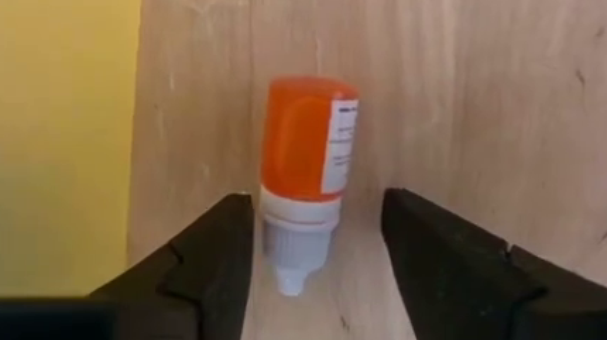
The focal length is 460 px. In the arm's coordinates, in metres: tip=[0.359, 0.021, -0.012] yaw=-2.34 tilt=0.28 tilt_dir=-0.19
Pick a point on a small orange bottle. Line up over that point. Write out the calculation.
Small orange bottle: at (311, 160)
Going straight down, the gripper lands at: (321, 203)
Gap right in the picture ≈ 0.000 m
Gap up in the picture ≈ 0.015 m
Picture right, in the arm's axes = (cos(yaw), sin(yaw)) = (cos(-2.34), sin(-2.34)) = (-0.696, -0.718)
Picture up, in the arm's axes = (-sin(yaw), cos(yaw)) = (0.718, -0.696)
Move = gap right * picture right + gap up * picture up = 0.000 * (-0.696, -0.718) + 0.015 * (0.718, -0.696) = (0.011, -0.010) m
Goal = tip + move = (0.359, 0.021) + (0.011, -0.010) = (0.370, 0.011) m
Distance to move = sqrt(0.011^2 + (-0.010)^2) = 0.015 m
Lined up to begin with (within 0.02 m)? 0.015 < 0.02, so yes
